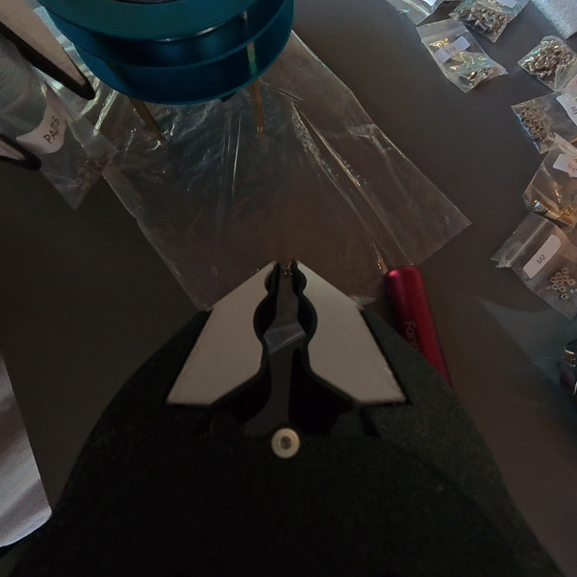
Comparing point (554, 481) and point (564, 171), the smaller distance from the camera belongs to point (554, 481).
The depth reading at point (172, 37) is 93 mm.
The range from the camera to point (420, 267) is 156 mm.
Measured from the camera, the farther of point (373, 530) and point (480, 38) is point (480, 38).
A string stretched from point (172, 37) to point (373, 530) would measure 158 mm.
